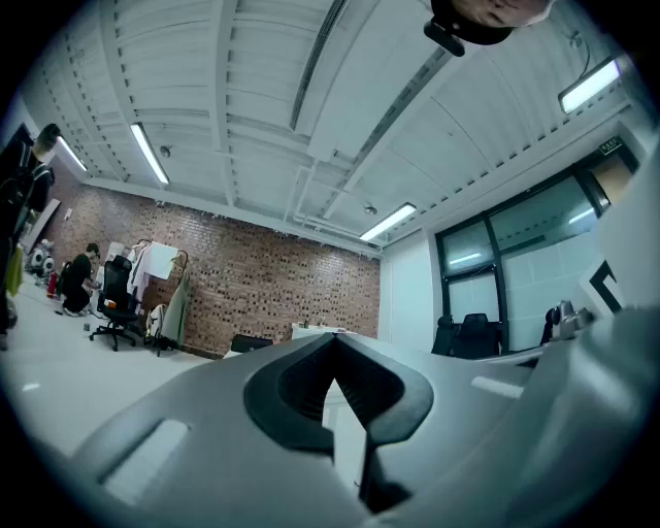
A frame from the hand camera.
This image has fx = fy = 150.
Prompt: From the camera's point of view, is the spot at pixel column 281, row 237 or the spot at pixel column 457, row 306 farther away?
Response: the spot at pixel column 281, row 237

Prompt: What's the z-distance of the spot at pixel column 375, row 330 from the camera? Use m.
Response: 3.06 metres

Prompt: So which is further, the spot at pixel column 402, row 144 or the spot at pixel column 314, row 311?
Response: the spot at pixel column 314, row 311

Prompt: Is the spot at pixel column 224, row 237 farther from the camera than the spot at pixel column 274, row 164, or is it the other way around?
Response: the spot at pixel column 224, row 237

